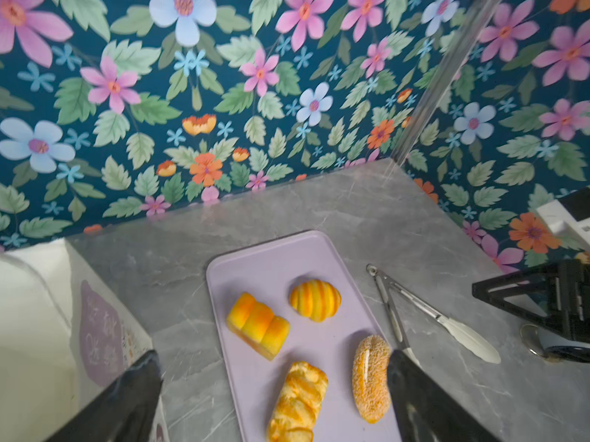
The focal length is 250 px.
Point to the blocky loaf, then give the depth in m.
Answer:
(258, 326), 0.355 m

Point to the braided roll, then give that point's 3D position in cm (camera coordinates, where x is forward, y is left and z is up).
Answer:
(298,402), at (33.2, -0.3, -23.0)

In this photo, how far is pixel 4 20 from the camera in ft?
0.88

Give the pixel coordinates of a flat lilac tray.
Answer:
(261, 259)

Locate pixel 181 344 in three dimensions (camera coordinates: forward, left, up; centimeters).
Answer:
(38.2, 18.3, -18.6)

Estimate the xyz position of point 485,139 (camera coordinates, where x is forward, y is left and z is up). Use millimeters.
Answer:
(623, -449, 181)

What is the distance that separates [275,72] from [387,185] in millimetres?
424

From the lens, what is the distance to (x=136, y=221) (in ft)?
1.68

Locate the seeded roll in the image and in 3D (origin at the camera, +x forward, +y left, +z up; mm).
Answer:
[370,376], at (368, -108, -214)

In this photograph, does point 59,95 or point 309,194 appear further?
point 309,194

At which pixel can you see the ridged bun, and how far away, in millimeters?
[316, 299], 429 millimeters

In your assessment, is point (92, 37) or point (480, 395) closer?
point (92, 37)

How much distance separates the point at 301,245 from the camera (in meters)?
0.54

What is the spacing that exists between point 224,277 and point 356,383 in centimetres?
27.6

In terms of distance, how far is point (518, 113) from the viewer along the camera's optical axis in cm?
56.0

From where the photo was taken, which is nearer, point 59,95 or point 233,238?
point 59,95

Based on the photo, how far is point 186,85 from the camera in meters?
0.40

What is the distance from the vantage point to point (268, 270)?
1.606 ft

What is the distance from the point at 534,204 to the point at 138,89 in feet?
2.67

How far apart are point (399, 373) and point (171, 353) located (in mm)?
394

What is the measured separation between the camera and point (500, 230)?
64.8 cm

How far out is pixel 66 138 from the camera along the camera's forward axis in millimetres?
375
